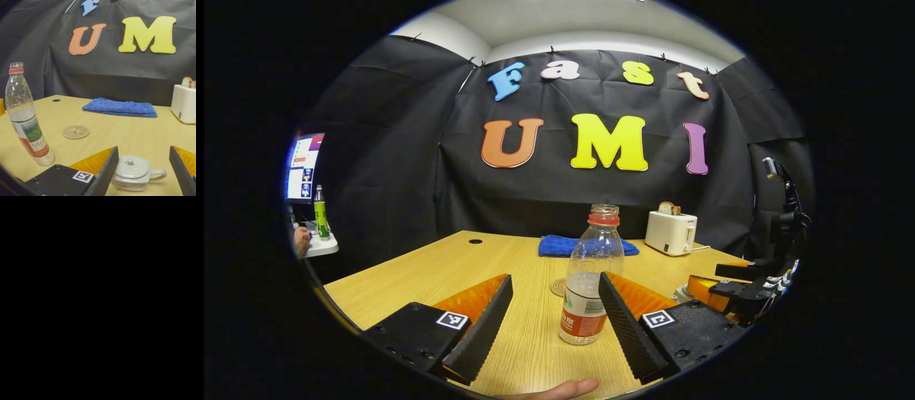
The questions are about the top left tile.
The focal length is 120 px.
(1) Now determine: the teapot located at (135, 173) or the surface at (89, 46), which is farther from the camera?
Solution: It would be the surface at (89, 46).
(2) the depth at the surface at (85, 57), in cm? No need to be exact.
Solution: Somewhere near 79 cm.
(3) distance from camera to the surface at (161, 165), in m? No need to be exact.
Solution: Approximately 0.18 m.
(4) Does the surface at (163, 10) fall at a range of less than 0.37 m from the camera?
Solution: No.
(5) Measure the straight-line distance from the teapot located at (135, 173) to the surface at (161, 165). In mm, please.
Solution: They're about 121 mm apart.
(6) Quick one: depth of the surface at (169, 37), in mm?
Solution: Looks like 503 mm.
